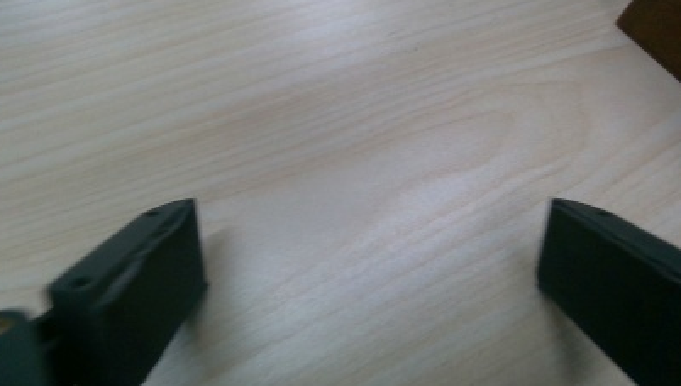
The point at (319, 344) — depth?

Estimated at 91 mm.

Could you figure out which of the point at (603, 141) and the point at (388, 17) is farther away?

That would be the point at (388, 17).

Point to the box, then give the depth in millimeters. (Use 'None' if it's out of view.)

(664, 27), 130 mm

